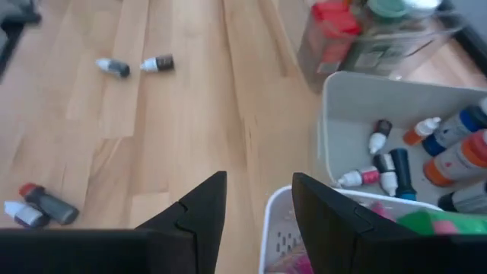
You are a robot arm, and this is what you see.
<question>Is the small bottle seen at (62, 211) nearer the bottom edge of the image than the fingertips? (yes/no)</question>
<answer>Yes</answer>
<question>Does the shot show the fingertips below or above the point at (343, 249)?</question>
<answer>Above</answer>
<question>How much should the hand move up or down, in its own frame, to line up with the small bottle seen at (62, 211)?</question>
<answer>Down 0.102 m</answer>
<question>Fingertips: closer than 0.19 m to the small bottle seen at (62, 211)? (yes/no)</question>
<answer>No</answer>
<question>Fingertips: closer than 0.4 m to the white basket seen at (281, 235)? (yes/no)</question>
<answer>Yes</answer>
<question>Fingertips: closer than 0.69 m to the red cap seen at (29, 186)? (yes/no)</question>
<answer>Yes</answer>
